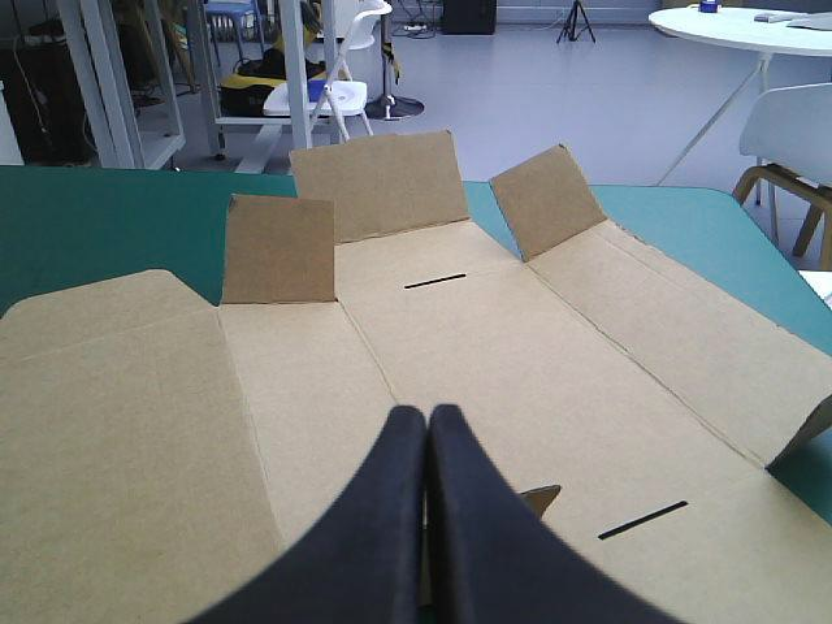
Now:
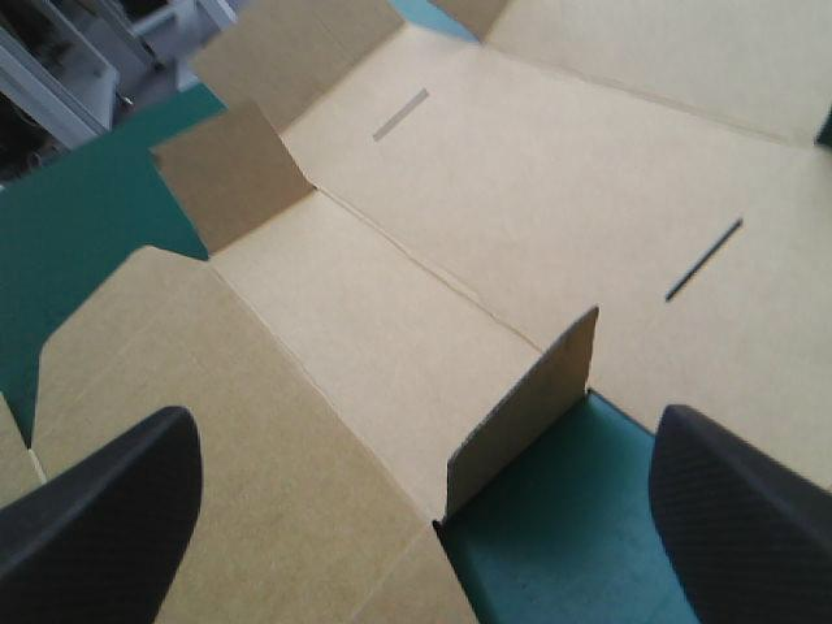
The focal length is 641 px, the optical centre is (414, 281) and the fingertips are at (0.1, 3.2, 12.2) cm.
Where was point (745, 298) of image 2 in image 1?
[666, 566]
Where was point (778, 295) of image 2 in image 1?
[694, 576]
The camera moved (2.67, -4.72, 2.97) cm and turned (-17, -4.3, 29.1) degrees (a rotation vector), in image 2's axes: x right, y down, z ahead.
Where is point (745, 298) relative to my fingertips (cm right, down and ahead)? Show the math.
Same point in image 1: (666, 566)
Lens distortion: small
Corrected for the turn = (666, 566) rotated by (17, 4.3, -29.1) degrees = (767, 210)
Disparity in y = 210 - 298 = -88 px
Pixels from centre = 210 - 281 = -71 px
Depth = (focal length * move down - pixels from centre * move ahead) / disparity = (641 * (-4.72) - (-71) * 2.97) / (-88) = (-3025.52 - (-210.87)) / (-88) = -2814.65 / (-88) = 32.0 cm
Right of the camera ~ 16.3 cm
Down from the camera ~ 0.8 cm
Offset = (right, down, depth) - fingertips = (16.3, 0.8, 32.0) - (0.1, 3.2, 12.2) = (16.2, -2.4, 19.8) cm
Between the fingers? no
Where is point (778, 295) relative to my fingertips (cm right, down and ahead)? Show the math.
Same point in image 1: (694, 576)
Lens distortion: small
Corrected for the turn = (694, 576) rotated by (17, 4.3, -29.1) degrees = (796, 205)
Disparity in y = 205 - 295 = -90 px
Pixels from centre = 205 - 281 = -76 px
Depth = (focal length * move down - pixels from centre * move ahead) / disparity = (641 * (-4.72) - (-76) * 2.97) / (-90) = (-3025.52 - (-225.72)) / (-90) = -2799.8 / (-90) = 31.1 cm
Right of the camera ~ 17.4 cm
Down from the camera ~ 0.7 cm
Offset = (right, down, depth) - fingertips = (17.4, 0.7, 31.1) - (0.1, 3.2, 12.2) = (17.3, -2.5, 18.9) cm
Between the fingers? no
